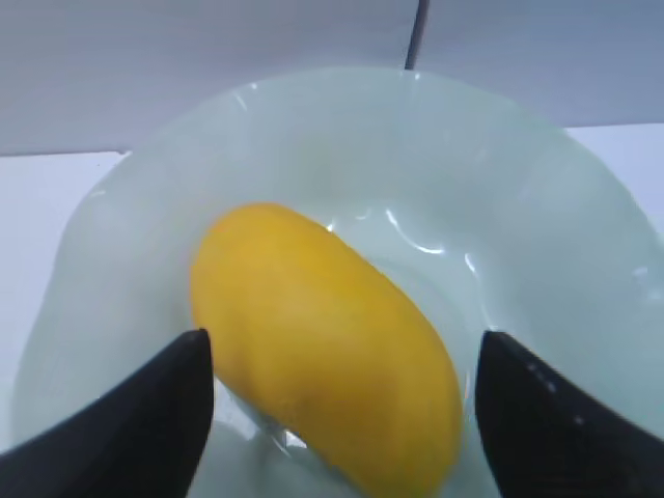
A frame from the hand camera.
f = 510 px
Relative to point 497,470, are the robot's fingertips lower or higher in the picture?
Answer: In the picture, the robot's fingertips appear higher than point 497,470.
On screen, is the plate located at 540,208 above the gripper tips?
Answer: Yes.
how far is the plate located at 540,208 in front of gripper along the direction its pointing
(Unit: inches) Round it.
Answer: 5 in from the fingertips.
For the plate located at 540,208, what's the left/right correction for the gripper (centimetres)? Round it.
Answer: It comes to 9 cm right.
